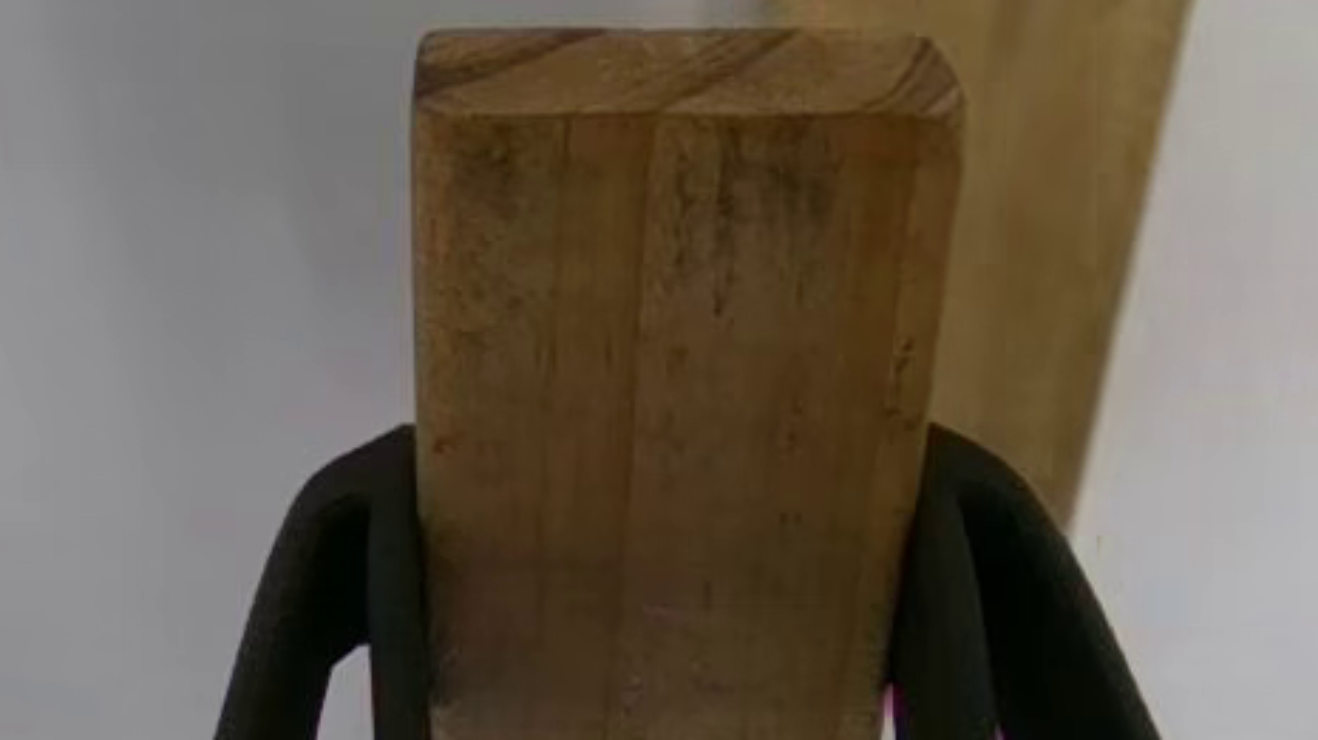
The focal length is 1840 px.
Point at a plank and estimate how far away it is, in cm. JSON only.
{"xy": [681, 185], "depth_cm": 11.5}
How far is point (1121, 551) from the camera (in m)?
0.213
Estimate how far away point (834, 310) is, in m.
0.119
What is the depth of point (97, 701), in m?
0.224
